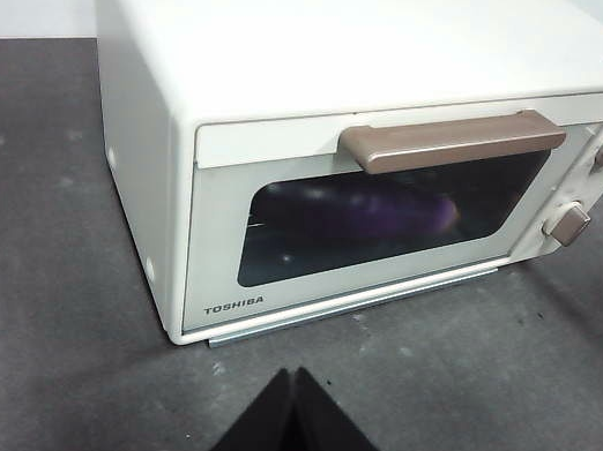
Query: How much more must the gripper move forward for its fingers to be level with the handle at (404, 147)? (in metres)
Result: 0.156 m
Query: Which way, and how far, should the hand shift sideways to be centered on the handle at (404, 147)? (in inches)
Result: 2.1 in to the right
